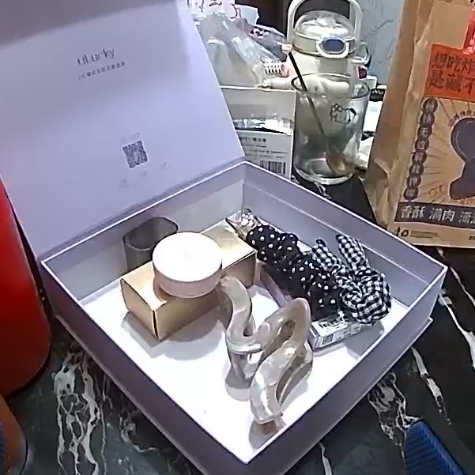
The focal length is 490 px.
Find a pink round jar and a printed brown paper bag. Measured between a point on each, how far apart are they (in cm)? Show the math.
Pink round jar: at (187, 264), depth ≈ 33.9 cm
Printed brown paper bag: at (464, 128), depth ≈ 35.9 cm
Offset across the image ≈ 26.3 cm
Depth offset = 35.9 − 33.9 = 2.0 cm
Total distance = √(offset across the image² + depth offset²) = √(26.3² + 2.0²) = 26.4 cm
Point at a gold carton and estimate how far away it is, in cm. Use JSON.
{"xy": [152, 302], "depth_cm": 34.2}
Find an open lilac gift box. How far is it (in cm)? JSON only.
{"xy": [393, 329], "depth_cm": 29.3}
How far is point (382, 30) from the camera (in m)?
0.811
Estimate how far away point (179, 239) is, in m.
0.356
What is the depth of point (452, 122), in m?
0.358
